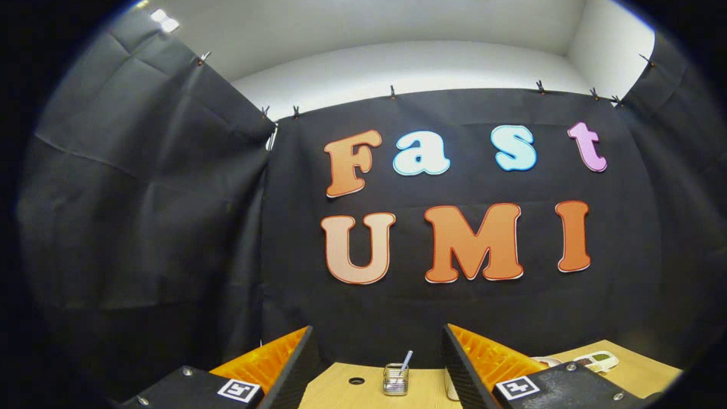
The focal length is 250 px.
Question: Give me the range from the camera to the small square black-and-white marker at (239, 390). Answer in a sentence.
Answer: The small square black-and-white marker at (239, 390) has a depth from the camera of 2.3 inches.

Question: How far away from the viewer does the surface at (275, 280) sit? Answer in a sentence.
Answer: Along the camera's viewing axis, the surface at (275, 280) is 37.9 inches out.

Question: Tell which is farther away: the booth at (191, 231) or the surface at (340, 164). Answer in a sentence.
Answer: Given the booth at (191, 231) and the surface at (340, 164), the farther one from the lens is the surface at (340, 164).

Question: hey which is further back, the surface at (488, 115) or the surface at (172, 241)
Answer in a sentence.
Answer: As for the surface at (488, 115) and the surface at (172, 241), the farther away is the surface at (488, 115).

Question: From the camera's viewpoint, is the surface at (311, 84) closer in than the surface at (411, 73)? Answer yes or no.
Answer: no

